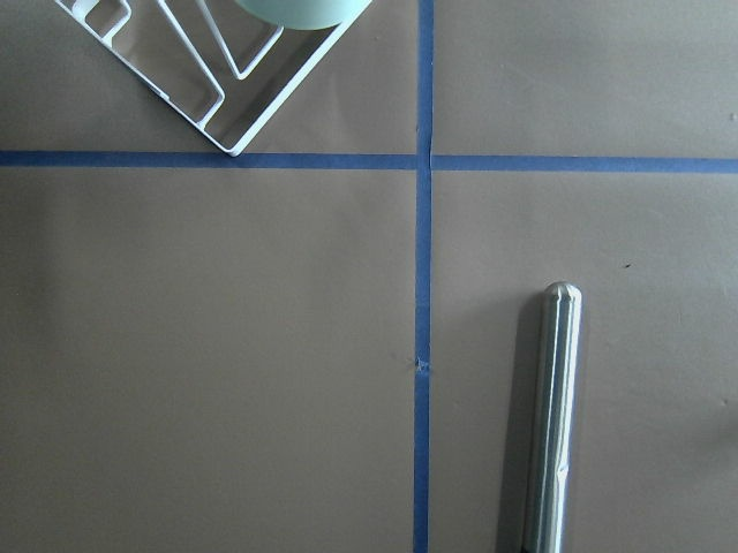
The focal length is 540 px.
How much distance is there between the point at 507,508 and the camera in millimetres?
356

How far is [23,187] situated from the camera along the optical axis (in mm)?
338

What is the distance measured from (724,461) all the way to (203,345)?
35.6 cm

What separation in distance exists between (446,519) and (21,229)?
0.33m

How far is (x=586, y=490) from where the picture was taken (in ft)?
1.17

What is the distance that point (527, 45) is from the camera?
13.60 inches

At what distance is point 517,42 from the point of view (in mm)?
345

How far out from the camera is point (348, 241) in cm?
34.6

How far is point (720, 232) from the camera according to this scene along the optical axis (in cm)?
35.5

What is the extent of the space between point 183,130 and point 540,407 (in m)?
0.29

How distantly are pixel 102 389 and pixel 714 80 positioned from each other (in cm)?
44.7

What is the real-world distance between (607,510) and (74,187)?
1.336 feet

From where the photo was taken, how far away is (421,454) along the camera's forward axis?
35.3 centimetres

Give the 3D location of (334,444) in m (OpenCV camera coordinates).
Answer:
(-0.023, 0.108, 0.351)

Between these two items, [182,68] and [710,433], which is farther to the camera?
[710,433]

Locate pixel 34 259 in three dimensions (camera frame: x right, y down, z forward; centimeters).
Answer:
(-21.3, -1.3, 34.0)

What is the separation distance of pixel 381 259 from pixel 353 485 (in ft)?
0.49

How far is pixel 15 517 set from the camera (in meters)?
0.34

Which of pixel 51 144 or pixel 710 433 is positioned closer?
pixel 51 144

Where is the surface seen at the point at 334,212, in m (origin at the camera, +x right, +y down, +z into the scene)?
(-0.022, -0.043, 0.345)
